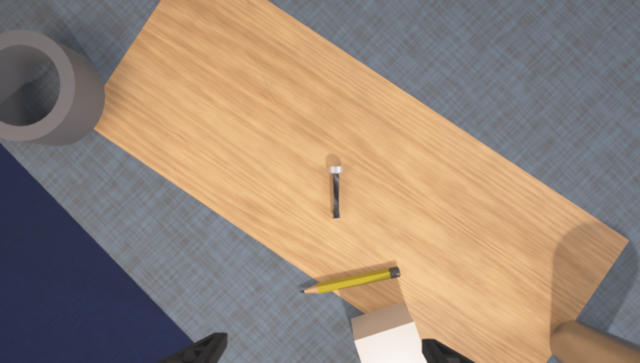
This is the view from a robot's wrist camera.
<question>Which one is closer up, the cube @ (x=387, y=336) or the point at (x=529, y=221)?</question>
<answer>The cube @ (x=387, y=336).</answer>
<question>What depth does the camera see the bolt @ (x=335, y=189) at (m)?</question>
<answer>0.39 m.</answer>
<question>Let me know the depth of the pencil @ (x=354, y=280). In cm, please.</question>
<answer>39 cm.</answer>
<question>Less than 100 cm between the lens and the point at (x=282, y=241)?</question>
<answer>Yes.</answer>
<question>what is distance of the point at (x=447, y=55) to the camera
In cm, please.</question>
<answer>40 cm.</answer>
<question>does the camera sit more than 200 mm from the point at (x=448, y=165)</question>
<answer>Yes.</answer>
